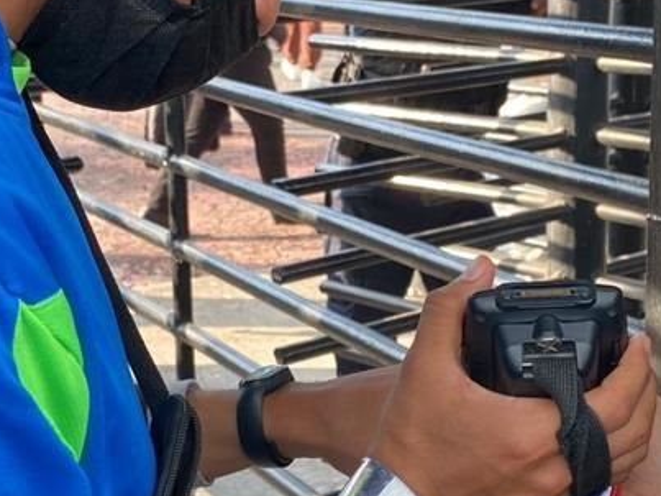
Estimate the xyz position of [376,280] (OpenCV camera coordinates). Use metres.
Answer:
(0.15, 0.11, 4.90)

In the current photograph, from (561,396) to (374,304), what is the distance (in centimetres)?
286

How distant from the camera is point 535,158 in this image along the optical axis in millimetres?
2213

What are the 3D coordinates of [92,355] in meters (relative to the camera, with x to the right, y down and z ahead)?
(-0.17, 0.08, 1.12)

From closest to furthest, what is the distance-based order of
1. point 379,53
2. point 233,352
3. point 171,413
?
point 171,413 → point 233,352 → point 379,53

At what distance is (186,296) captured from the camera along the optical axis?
3.69 metres

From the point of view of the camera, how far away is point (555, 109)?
4099mm

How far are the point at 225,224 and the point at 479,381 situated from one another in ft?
24.8

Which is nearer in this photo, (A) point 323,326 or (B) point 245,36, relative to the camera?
(B) point 245,36

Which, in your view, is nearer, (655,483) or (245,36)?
(245,36)

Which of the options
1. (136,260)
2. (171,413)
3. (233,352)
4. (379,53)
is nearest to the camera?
(171,413)

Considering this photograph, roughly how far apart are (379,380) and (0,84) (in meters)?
0.76

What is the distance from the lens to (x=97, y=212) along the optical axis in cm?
387

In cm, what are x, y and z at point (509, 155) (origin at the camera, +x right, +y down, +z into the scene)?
(27, -14, 228)

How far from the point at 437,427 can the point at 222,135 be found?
9.60 meters

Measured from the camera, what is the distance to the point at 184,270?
3.64 meters

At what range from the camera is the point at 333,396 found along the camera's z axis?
1.80 m

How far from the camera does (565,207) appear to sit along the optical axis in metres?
4.07

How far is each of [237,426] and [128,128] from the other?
30.9 feet

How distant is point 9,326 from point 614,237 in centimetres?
349

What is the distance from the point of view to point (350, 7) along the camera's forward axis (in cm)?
286

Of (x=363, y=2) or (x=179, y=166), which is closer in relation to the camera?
(x=363, y=2)

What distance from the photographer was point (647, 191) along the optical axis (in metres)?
1.85
